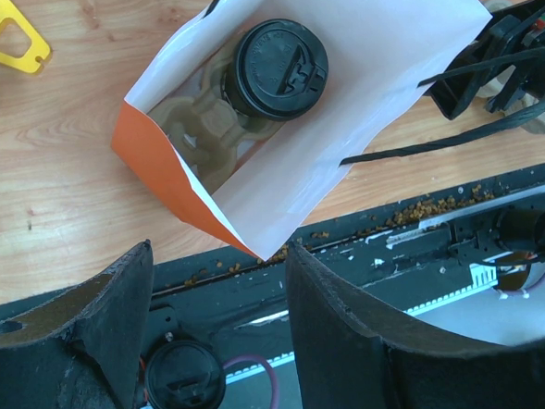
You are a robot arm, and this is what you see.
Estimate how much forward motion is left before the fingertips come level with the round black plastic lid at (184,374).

Approximately 2.0 inches.

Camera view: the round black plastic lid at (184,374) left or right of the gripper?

Easy: left.

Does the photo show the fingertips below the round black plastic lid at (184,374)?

No.

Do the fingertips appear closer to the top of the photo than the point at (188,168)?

No.

